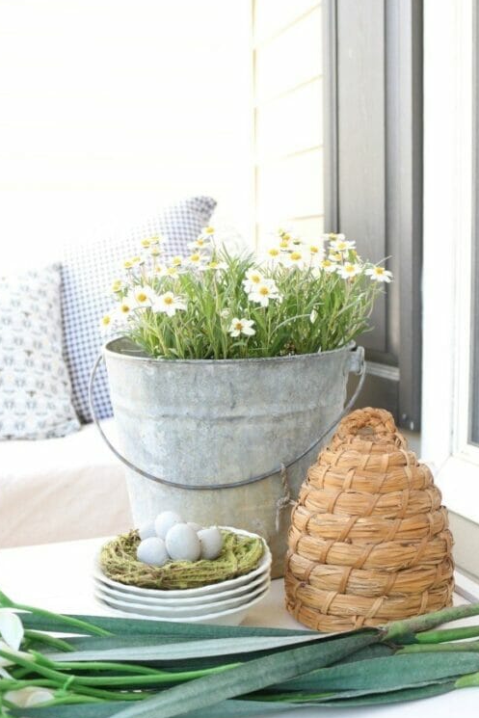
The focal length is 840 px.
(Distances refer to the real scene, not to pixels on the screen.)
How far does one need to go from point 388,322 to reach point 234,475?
80cm

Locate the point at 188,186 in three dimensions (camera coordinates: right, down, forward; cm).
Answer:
(-18, -62, 303)

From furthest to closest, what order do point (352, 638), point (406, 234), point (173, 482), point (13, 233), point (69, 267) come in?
point (13, 233) > point (69, 267) > point (406, 234) > point (173, 482) > point (352, 638)

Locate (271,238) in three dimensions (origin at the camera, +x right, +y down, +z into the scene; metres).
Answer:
(0.11, -0.42, 2.94)

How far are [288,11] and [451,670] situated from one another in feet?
7.57

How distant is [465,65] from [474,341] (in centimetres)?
46

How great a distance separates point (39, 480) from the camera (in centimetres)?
177

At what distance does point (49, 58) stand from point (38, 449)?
1.56 metres

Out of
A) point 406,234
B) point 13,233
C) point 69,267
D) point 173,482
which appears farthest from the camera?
point 13,233

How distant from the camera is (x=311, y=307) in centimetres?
102

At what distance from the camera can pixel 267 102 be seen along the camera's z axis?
9.21 ft

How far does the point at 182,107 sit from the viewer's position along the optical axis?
2995 millimetres

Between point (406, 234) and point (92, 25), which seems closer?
point (406, 234)

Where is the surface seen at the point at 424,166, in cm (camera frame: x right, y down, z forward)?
(34, -35, 153)

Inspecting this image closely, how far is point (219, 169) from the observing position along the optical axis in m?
3.06

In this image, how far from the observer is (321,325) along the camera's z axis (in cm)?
104

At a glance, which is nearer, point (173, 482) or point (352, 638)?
point (352, 638)

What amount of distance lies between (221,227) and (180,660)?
1.95 metres

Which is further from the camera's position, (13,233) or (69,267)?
(13,233)

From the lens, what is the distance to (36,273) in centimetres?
213

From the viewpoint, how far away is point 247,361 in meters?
0.94

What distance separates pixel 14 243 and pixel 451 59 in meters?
1.61

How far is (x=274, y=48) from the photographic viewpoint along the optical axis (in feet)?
8.99
